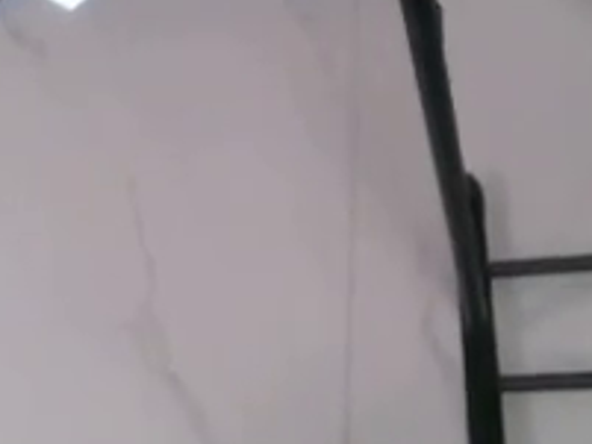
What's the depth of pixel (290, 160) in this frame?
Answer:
Seen from the camera, pixel (290, 160) lies at a depth of 1.30 m.
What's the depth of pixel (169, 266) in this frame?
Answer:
Seen from the camera, pixel (169, 266) lies at a depth of 1.25 m.
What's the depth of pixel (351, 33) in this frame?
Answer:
Seen from the camera, pixel (351, 33) lies at a depth of 1.39 m.
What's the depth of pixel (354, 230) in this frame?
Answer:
Seen from the camera, pixel (354, 230) lies at a depth of 1.22 m.
